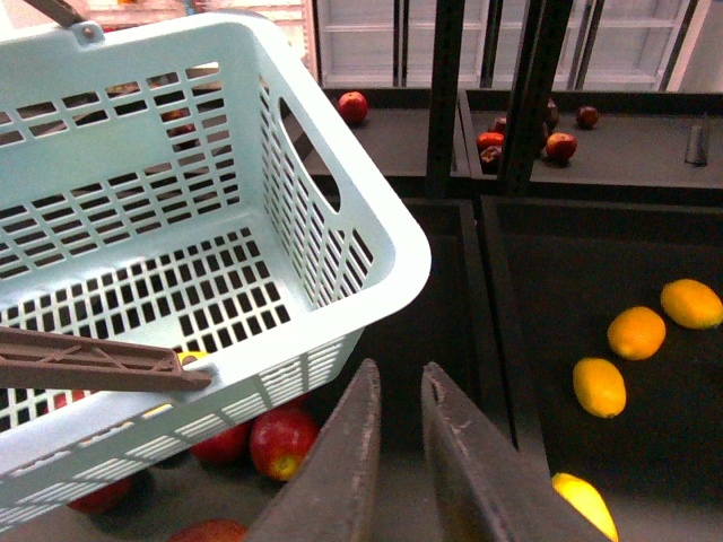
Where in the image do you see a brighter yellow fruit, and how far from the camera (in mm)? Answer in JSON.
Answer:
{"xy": [588, 501], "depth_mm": 444}

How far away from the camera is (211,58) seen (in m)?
0.354

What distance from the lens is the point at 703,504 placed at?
18.48 inches

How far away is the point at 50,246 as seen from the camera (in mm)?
409

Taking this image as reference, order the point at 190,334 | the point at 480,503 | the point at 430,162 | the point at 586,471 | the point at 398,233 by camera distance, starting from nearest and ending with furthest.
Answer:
the point at 480,503, the point at 398,233, the point at 190,334, the point at 586,471, the point at 430,162

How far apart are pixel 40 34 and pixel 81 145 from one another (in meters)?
0.080

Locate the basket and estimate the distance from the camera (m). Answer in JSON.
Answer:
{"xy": [384, 254], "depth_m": 0.238}

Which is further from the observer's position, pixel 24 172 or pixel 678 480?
pixel 678 480

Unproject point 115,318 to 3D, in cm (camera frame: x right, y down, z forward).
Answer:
(-22.5, 3.9, 40.8)

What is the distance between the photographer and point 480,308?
2.153 ft

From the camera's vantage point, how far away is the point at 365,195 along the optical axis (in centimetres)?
24.7

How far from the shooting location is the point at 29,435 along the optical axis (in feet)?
0.544

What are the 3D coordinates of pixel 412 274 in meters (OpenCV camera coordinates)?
(0.025, -0.001, 0.219)

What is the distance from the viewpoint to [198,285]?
1.402 ft

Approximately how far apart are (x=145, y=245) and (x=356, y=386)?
0.418m

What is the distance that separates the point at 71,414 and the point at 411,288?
15.0cm

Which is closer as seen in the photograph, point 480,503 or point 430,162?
point 480,503

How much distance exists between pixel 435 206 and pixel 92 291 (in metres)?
0.611

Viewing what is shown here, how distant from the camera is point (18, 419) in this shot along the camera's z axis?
354mm
